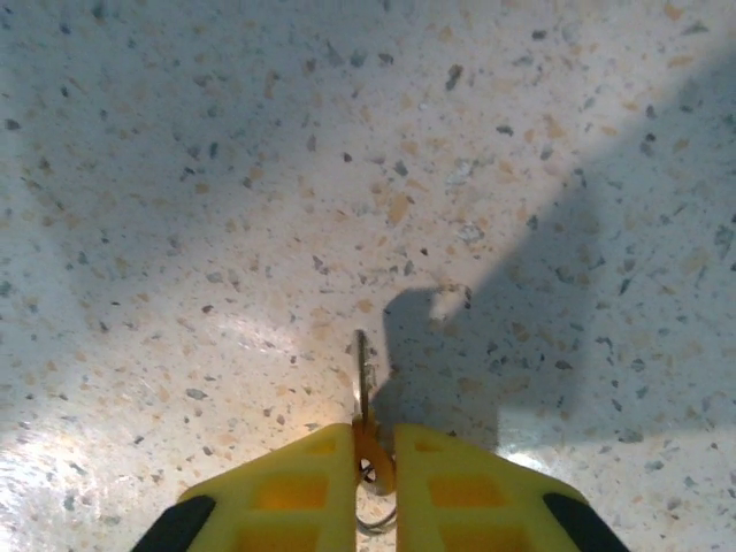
[INFO] lens-to-key located at <361, 370> distance: 9 cm
[INFO] the worktop located at <173, 173> observed depth: 9 cm
[INFO] point <182, 381> vs point <673, 140> nearer: Point <673, 140>
